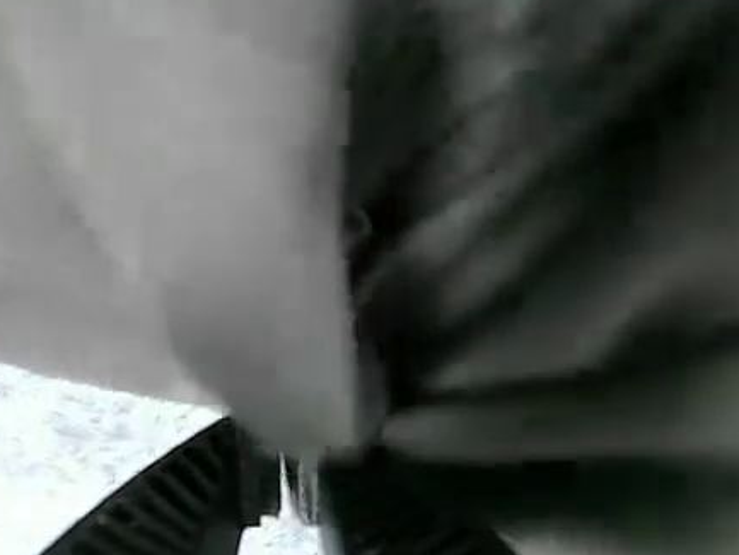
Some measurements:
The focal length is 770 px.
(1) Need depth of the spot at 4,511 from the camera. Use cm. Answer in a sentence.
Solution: The spot at 4,511 lies at roughly 17.5 cm from the camera.
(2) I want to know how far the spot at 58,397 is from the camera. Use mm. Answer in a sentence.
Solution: The distance from the camera to the spot at 58,397 is 157 mm.
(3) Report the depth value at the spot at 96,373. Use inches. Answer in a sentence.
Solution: The spot at 96,373 sits 6.6 in from the camera.
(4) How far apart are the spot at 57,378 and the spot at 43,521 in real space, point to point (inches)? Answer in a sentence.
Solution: The distance separating the spot at 57,378 and the spot at 43,521 is roughly 1.5 in.
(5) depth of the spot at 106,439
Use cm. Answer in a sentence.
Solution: Measured from the camera, the spot at 106,439 is 16.5 cm away.
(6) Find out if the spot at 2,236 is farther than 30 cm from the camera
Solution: No.
